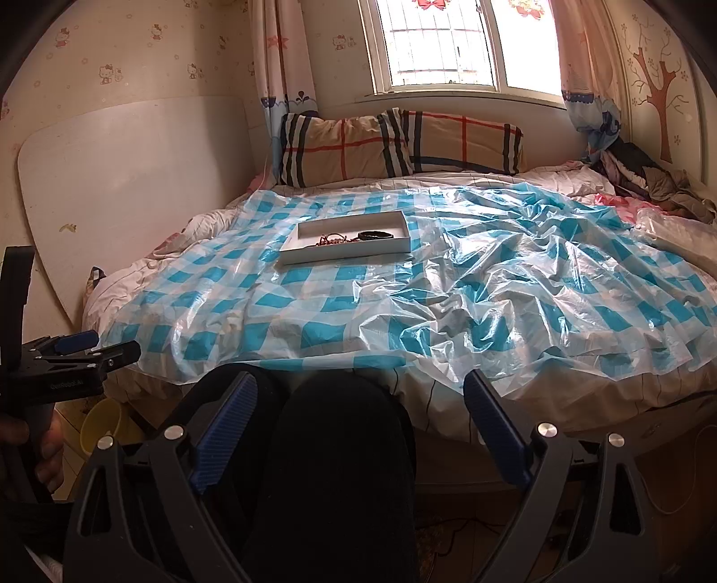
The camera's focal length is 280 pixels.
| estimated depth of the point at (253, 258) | 64.3 cm |
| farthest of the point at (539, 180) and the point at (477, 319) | the point at (539, 180) |
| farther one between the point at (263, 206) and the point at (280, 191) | the point at (280, 191) |
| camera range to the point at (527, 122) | 99.5 cm |
